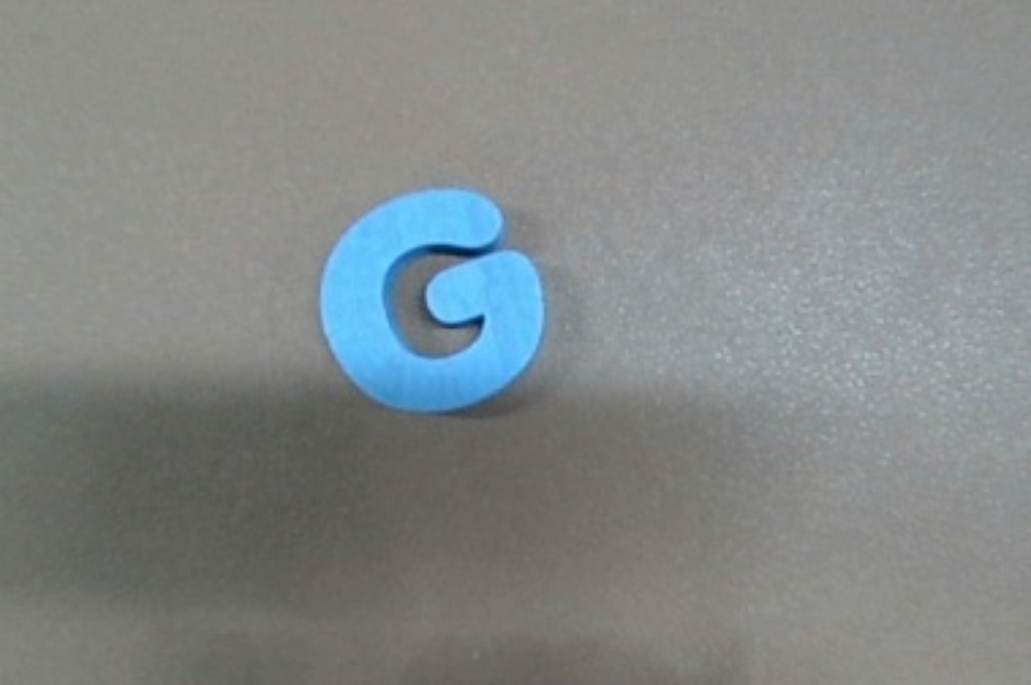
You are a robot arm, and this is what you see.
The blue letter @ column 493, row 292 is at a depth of 150 millimetres.
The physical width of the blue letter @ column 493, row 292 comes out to 29 millimetres.
